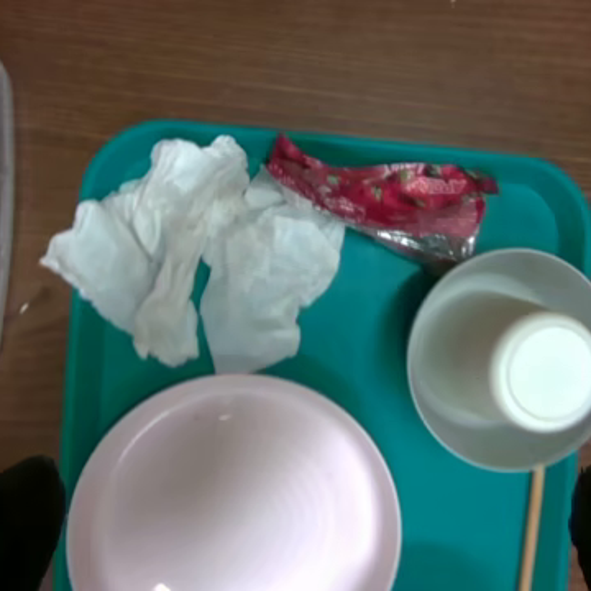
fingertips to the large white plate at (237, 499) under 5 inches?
No.

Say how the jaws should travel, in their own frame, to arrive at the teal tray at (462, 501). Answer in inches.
right by 3.5; down by 7.5; forward by 6.8

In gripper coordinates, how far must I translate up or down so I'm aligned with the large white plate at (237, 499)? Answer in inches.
down by 6.7

